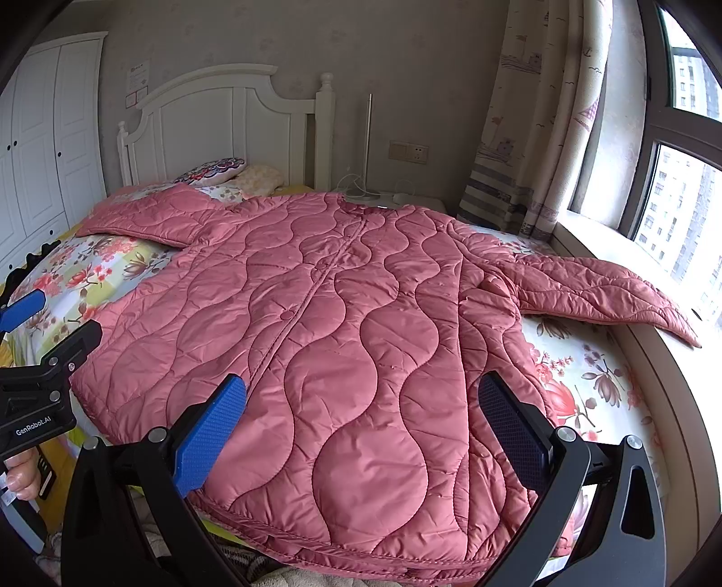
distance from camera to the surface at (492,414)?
The surface at (492,414) sits 9.3 cm from the camera.
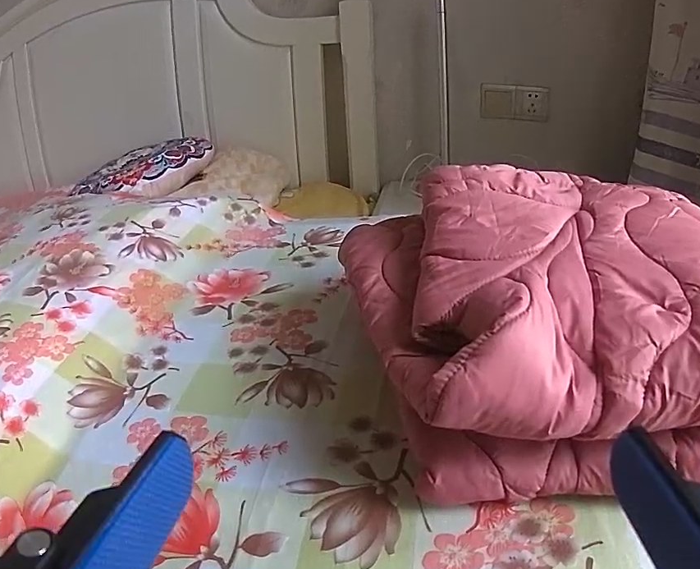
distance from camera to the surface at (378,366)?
The surface at (378,366) sits 36.5 cm from the camera.
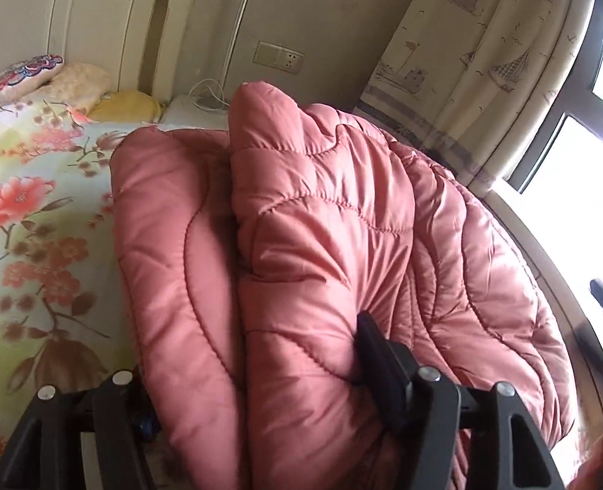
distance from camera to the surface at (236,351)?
The surface at (236,351) sits 8.0 cm from the camera.
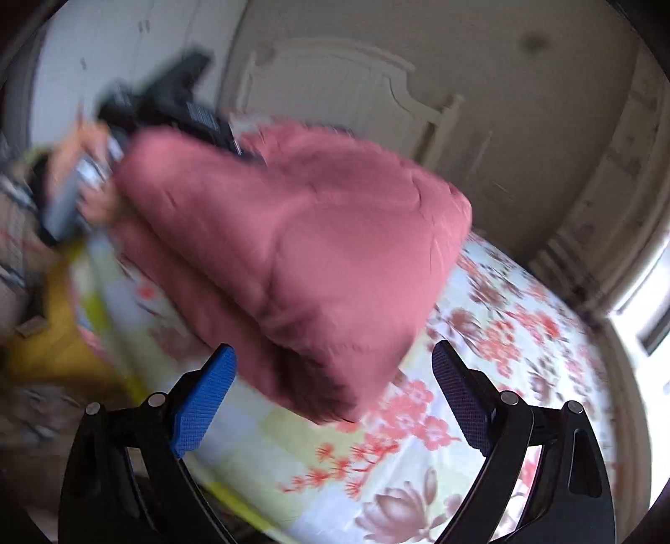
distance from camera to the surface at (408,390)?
The surface at (408,390) sits 17.2 cm from the camera.
